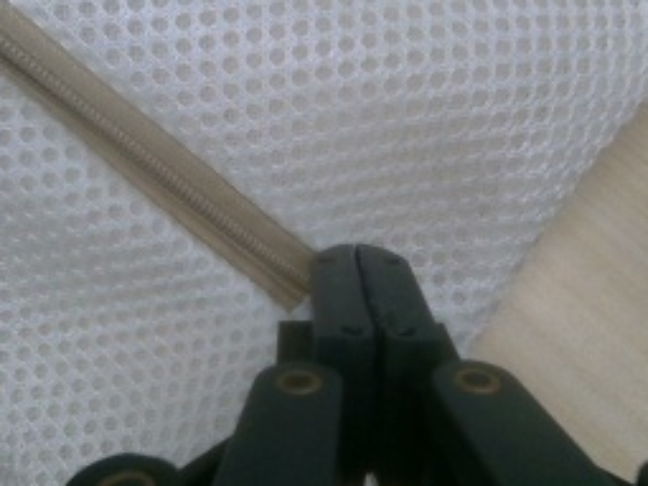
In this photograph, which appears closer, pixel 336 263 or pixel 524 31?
pixel 336 263

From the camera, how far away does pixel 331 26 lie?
103 millimetres

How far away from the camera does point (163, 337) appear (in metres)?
0.096

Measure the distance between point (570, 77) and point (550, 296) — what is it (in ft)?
0.145

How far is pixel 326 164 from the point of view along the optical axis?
0.336ft

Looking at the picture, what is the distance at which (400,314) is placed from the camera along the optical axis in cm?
7.2

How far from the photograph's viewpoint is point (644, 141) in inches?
4.81

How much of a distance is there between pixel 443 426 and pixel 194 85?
0.265 ft

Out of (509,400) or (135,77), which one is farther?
(135,77)

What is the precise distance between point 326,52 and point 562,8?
49 mm

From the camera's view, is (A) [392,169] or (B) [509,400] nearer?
(B) [509,400]

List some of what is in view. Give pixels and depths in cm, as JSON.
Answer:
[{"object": "zipper", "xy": [135, 143], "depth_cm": 10.6}]

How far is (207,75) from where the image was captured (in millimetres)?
108

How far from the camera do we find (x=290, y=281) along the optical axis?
100 mm

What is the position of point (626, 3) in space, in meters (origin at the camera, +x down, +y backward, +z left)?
(-0.049, -0.115, -0.061)

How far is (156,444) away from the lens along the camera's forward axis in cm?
9.2

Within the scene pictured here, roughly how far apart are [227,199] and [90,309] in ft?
0.104

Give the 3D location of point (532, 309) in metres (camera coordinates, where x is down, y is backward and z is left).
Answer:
(0.014, -0.116, -0.043)
